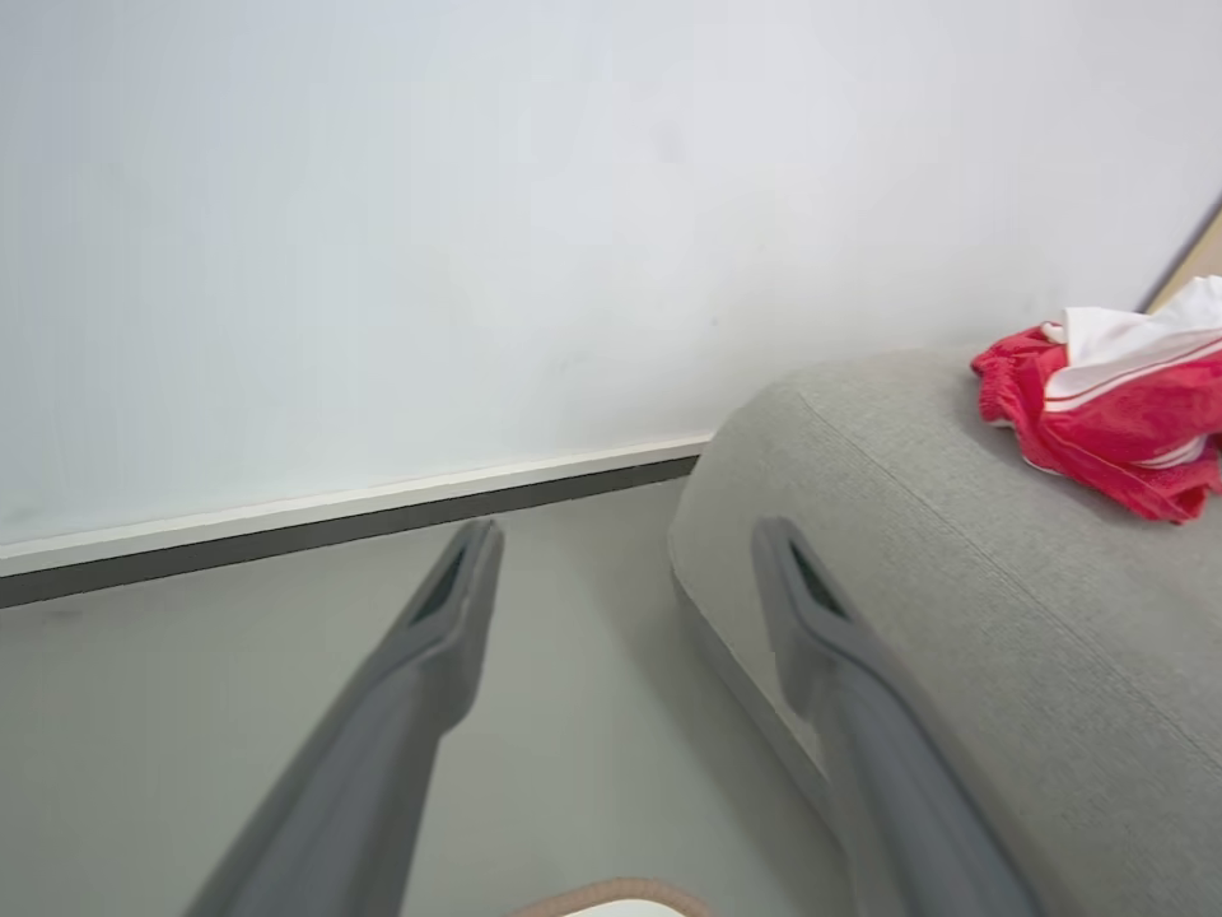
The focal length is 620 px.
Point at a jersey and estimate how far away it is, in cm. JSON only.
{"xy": [1146, 408], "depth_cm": 38.5}
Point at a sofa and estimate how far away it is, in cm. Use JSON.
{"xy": [1071, 662], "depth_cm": 35.0}
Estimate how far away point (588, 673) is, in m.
0.634
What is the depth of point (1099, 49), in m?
0.742
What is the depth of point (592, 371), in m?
0.709
